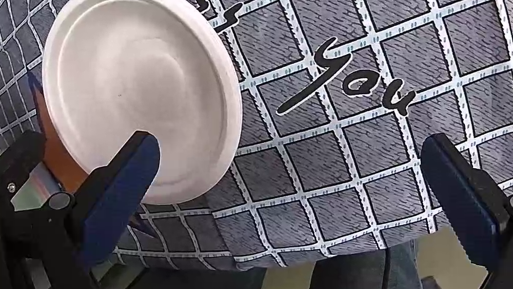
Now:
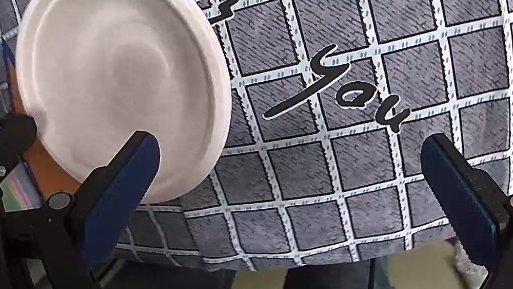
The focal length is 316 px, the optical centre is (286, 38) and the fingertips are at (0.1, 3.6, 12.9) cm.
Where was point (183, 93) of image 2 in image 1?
[198, 98]
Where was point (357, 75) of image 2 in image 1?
[359, 64]
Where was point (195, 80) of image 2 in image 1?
[208, 86]
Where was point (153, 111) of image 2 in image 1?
[173, 118]
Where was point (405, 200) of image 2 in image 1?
[422, 181]
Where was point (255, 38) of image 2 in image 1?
[260, 40]
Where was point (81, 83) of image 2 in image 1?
[106, 100]
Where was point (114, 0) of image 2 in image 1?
[127, 20]
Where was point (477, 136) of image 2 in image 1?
[485, 111]
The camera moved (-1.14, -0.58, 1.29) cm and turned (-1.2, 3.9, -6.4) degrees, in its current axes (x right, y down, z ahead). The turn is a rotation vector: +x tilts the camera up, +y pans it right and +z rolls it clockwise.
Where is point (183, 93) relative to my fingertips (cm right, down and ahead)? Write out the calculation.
In image 1: (198, 98)
Lens distortion: too large to triangulate
Depth ≈ 18.3 cm
Right of the camera ≈ -6.3 cm
Down from the camera ≈ 3.3 cm
From the fingertips = (right, down, depth) - fingertips = (-6.3, 3.3, 18.3) - (0.1, 3.6, 12.9) = (-6.4, -0.3, 5.4) cm
Between the fingers? no
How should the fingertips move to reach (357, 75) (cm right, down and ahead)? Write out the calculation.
In image 1: (359, 64)
Lens distortion: small
With the camera's turn undone = (359, 64) rotated by (1.2, -3.9, 6.4) degrees = (334, 64)
Shift in x = 334 - 357 = -23 px
Pixels from centre = 334 - 286 = 48 px
Depth = (focal length × move right - pixels from centre × move ahead) / shift = (316 × (-1.14) - 48 × 1.29) / (-23) = (-360.24 - 61.92) / (-23) = -422.16 / (-23) = 18.4 cm
Right of the camera = (x - centre x) × depth / focal length = (357 - 286) × 18.4 / 316 = 4.1 cm
Down from the camera = (y - centre y) × depth / focal length = (75 - 38) × 18.4 / 316 = 2.2 cm
From the fingertips = (right, down, depth) - fingertips = (4.1, 2.2, 18.4) - (0.1, 3.6, 12.9) = (4.0, -1.4, 5.5) cm
Between the fingers? no
